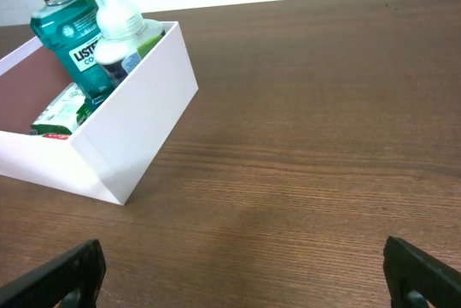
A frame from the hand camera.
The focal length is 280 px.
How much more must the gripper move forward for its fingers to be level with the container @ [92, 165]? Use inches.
5.1 inches.
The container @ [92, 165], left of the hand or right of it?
Left.
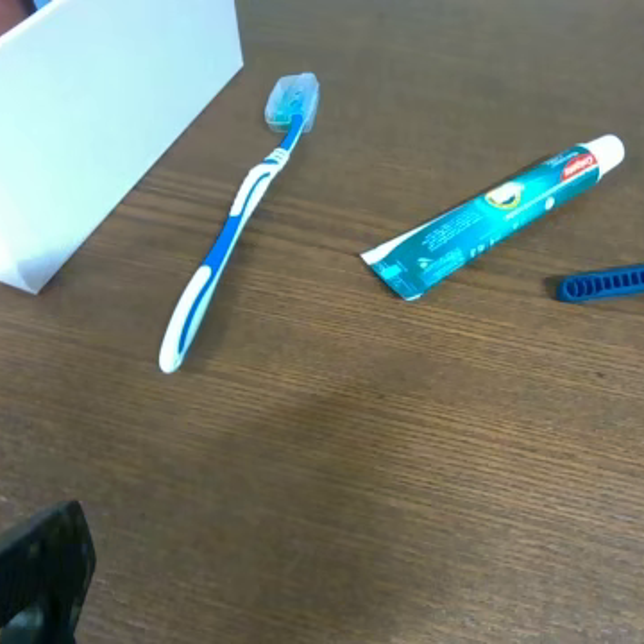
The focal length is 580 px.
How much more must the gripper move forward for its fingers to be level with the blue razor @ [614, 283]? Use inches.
6.6 inches.
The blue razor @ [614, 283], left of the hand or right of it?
Right.
